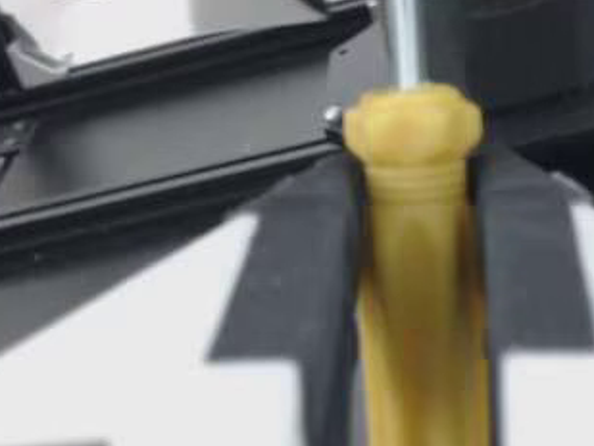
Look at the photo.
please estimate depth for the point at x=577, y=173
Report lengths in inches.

21.5

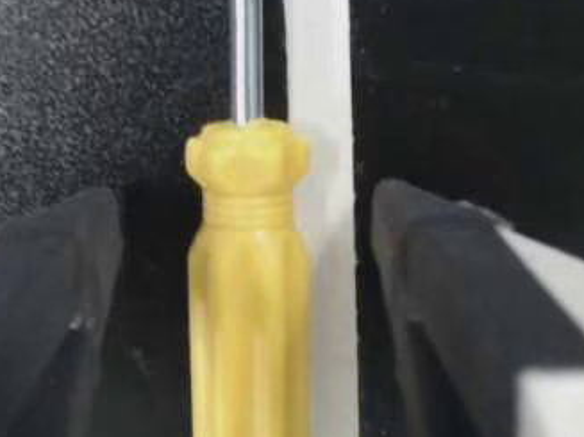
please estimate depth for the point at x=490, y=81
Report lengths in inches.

6.5

